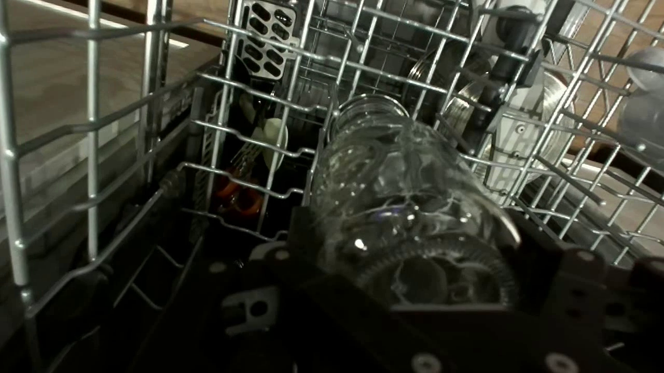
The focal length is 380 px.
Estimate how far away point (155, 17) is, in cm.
23.6
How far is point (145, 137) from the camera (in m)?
0.274
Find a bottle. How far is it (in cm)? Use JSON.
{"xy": [416, 229], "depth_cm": 12.3}
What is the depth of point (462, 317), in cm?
9.4
